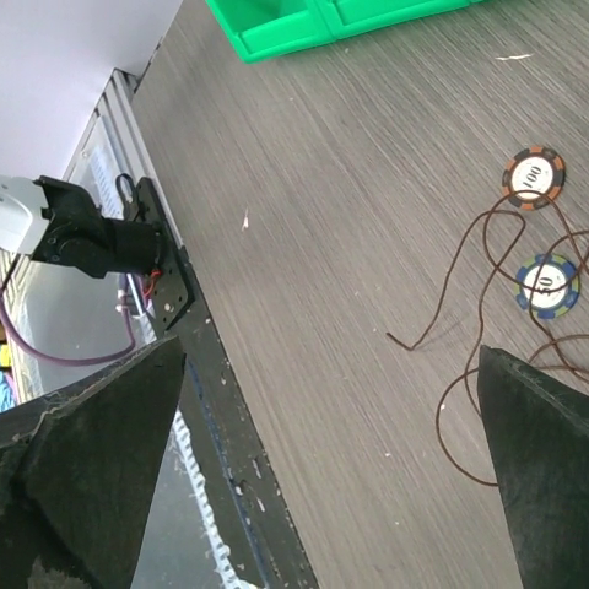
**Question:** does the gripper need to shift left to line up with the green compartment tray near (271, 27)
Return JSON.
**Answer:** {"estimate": true}

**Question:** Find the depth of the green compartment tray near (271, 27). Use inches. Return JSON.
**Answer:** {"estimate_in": 17.9}

